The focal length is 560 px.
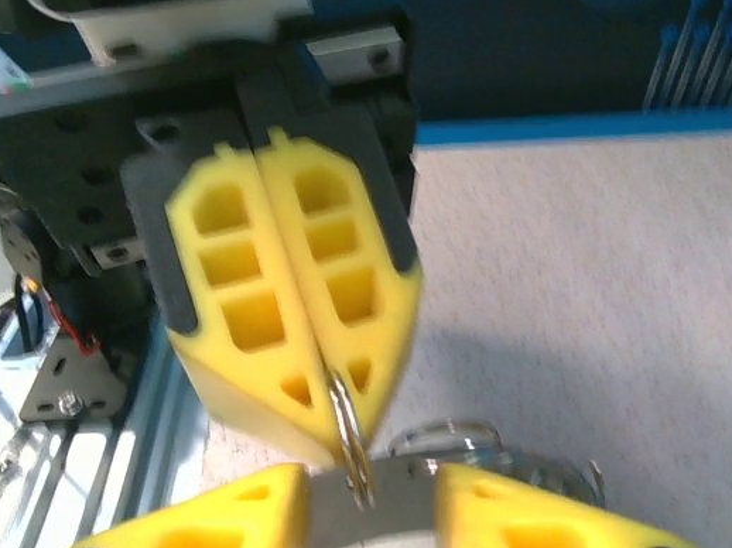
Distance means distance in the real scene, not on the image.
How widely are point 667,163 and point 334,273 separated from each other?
59.4 centimetres

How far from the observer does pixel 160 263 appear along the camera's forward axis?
0.104m

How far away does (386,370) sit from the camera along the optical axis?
0.335 ft

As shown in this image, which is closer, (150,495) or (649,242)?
(150,495)

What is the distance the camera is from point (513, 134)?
0.652m

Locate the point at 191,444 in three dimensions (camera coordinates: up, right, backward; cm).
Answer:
(-11.0, -11.2, -35.3)

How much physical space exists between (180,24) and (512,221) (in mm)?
423

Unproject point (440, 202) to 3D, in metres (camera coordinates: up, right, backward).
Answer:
(0.069, 0.072, -0.542)

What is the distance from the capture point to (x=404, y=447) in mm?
341

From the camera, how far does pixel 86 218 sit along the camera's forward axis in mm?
138

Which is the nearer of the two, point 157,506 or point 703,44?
point 157,506

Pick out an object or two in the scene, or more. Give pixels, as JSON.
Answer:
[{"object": "wire", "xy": [349, 430]}]

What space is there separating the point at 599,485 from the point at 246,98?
0.968 feet

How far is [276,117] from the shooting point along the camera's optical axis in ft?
0.393

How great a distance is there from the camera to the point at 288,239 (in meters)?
0.108

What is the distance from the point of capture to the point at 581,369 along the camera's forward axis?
385mm

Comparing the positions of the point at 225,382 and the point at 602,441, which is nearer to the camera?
the point at 225,382

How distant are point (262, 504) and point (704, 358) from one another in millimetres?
406
